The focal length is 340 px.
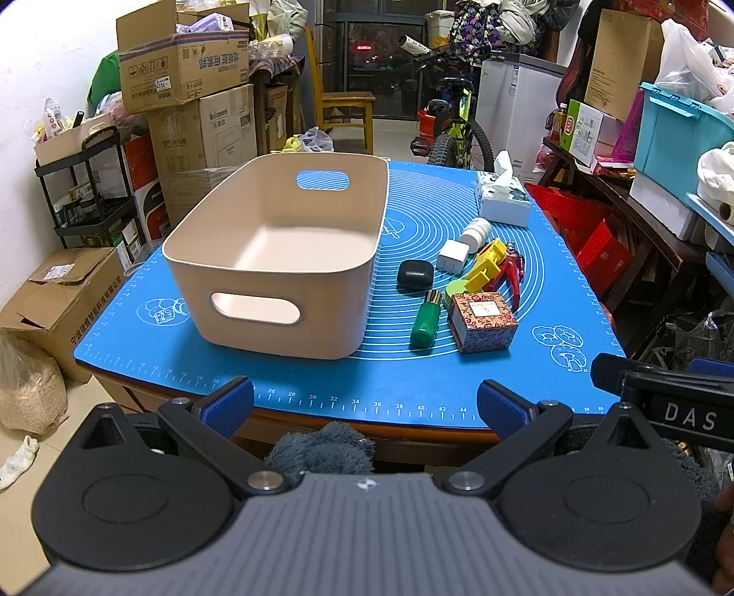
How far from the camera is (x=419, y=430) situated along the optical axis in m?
0.280

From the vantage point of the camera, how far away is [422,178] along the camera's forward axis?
0.720m

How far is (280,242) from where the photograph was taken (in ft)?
1.619

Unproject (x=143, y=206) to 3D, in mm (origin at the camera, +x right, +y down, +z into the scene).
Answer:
(-851, -353, 1059)

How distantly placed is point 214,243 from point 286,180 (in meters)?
0.173

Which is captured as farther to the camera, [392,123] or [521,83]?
[392,123]

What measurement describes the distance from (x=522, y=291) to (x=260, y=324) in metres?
0.332

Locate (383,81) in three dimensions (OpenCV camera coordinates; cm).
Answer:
(15.3, -212.4, 283.9)

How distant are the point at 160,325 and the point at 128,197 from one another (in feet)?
3.181

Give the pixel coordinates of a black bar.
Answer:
[679,404]

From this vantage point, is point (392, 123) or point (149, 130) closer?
point (149, 130)

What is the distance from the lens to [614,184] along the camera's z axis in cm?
84.1

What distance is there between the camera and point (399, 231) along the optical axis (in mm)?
532

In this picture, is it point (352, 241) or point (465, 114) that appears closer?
point (352, 241)

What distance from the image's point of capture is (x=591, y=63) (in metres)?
0.872

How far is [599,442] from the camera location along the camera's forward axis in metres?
0.064

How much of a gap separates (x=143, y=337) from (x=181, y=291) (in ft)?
0.392

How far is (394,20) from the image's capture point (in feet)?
7.782
